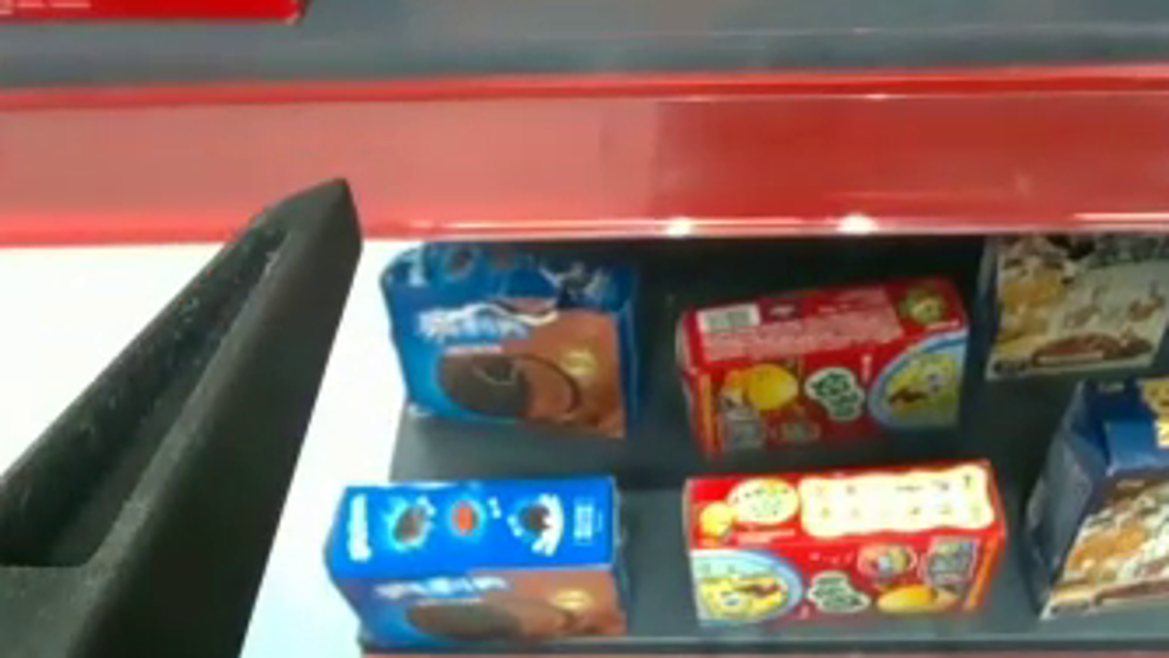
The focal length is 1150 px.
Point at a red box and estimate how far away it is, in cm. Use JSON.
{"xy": [817, 544], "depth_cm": 53.3}
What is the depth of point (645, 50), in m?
0.269
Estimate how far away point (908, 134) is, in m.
0.271
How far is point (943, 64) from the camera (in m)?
0.269
